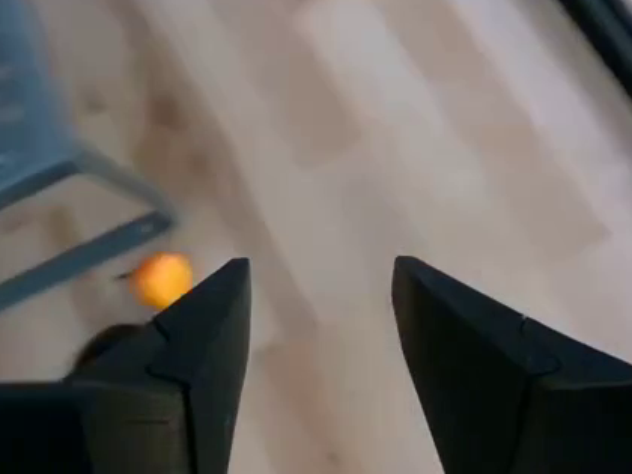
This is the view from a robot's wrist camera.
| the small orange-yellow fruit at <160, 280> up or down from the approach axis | down |
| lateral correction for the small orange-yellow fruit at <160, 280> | 8 centimetres to the left |
